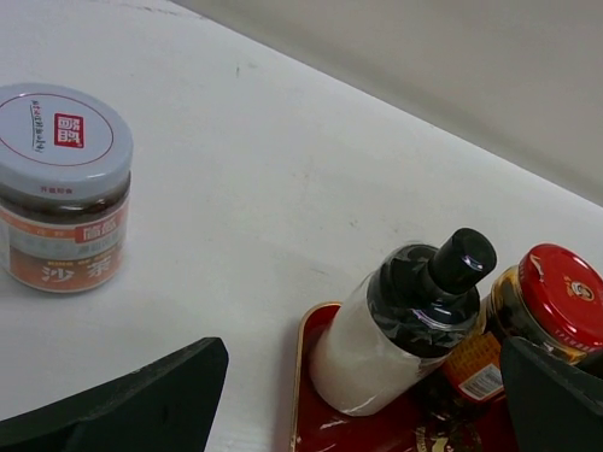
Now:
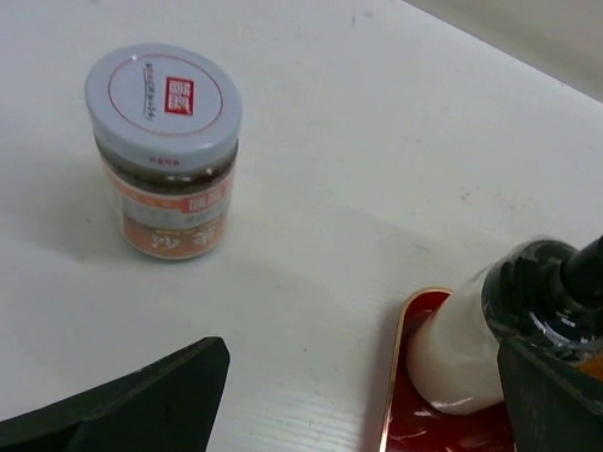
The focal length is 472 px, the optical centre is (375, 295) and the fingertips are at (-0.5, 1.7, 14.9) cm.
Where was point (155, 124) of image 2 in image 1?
[44, 156]
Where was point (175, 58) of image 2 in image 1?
[63, 97]
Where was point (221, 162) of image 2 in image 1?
[114, 191]
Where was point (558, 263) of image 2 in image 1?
[426, 261]
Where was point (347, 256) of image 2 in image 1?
[245, 280]
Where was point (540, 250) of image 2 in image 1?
[412, 252]
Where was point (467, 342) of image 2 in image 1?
[361, 344]
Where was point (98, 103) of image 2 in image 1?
out of view
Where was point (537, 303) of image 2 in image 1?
[413, 296]
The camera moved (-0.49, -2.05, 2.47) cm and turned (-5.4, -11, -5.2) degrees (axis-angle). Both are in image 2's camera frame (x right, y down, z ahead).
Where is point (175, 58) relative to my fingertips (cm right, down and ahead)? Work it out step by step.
In image 1: (63, 97)
Lens distortion: small
Corrected for the turn = (63, 97) rotated by (5.4, 11, 5.2) degrees = (189, 42)
Shift in y = 42 − 58 = -16 px
Pixels from centre = 42 − 295 = -253 px
Depth = (focal length × move down − pixels from centre × move ahead) ÷ shift = (472 × (-2.05) − (-253) × 2.47) ÷ (-16) = (-967.6 − (-624.91)) ÷ (-16) = -342.69 ÷ (-16) = 21.4 cm
Right of the camera ≈ -9.2 cm
Down from the camera ≈ -10.9 cm
Offset = (right, down, depth) − fingertips = (-9.2, -10.9, 21.4) − (-0.5, 1.7, 14.9) = (-8.7, -12.6, 6.5) cm
Between the fingers? no
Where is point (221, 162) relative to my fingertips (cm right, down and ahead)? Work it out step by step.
In image 1: (114, 191)
Lens distortion: small
Corrected for the turn = (114, 191) rotated by (5.4, 11, 5.2) degrees = (229, 135)
Shift in y = 135 − 162 = -27 px
Pixels from centre = 135 − 295 = -160 px
Depth = (focal length × move down − pixels from centre × move ahead) ÷ shift = (472 × (-2.05) − (-160) × 2.47) ÷ (-27) = (-967.6 − (-395.2)) ÷ (-27) = -572.4 ÷ (-27) = 21.2 cm
Right of the camera ≈ -7.0 cm
Down from the camera ≈ -6.1 cm
Offset = (right, down, depth) − fingertips = (-7.0, -6.1, 21.2) − (-0.5, 1.7, 14.9) = (-6.5, -7.8, 6.3) cm
Between the fingers? no
